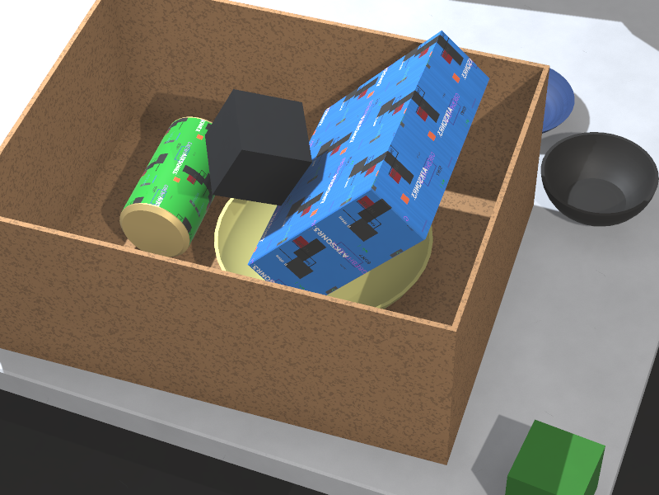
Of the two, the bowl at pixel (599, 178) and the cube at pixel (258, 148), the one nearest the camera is the cube.
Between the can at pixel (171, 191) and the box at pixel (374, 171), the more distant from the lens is the can.
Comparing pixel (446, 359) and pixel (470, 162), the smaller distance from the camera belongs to pixel (446, 359).
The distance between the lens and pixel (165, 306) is 1.25 metres.
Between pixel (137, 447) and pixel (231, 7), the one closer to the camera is pixel (231, 7).
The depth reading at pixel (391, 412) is 1.26 metres.
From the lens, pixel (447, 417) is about 1.24 metres away.
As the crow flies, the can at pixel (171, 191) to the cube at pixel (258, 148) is 0.15 metres.
